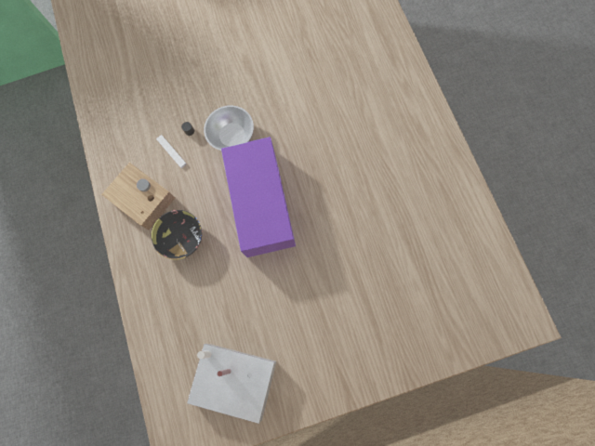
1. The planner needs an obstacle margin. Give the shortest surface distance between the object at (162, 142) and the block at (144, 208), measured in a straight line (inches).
2.2 inches
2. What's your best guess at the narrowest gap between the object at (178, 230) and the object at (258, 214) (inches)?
2.8 inches
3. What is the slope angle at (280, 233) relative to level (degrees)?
0°
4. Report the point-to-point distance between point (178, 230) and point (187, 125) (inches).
8.8 inches
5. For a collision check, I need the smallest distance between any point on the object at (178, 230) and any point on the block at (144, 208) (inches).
0.7 inches
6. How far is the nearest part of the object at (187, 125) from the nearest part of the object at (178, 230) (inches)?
7.0 inches
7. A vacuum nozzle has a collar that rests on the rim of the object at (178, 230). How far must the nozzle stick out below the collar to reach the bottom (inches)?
1.3 inches
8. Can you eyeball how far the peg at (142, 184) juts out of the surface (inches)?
0.4 inches
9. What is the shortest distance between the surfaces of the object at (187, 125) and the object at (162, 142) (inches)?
1.6 inches
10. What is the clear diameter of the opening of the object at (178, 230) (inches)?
3.8 inches
